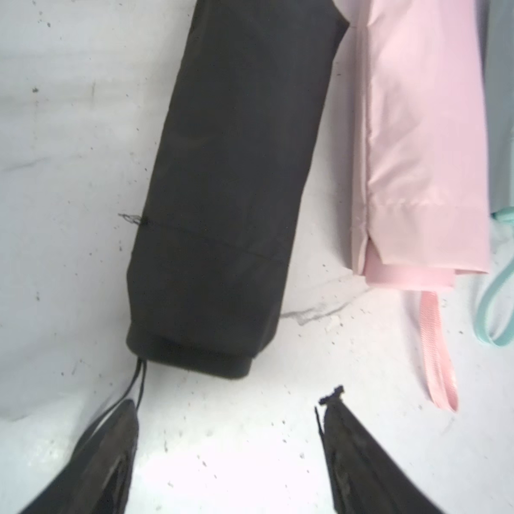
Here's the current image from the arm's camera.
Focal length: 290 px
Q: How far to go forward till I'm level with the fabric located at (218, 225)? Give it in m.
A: 0.047 meters.
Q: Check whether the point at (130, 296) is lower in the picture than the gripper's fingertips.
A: No.
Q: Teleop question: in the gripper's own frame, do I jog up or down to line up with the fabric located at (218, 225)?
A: Up.
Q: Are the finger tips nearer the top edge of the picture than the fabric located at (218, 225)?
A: No.
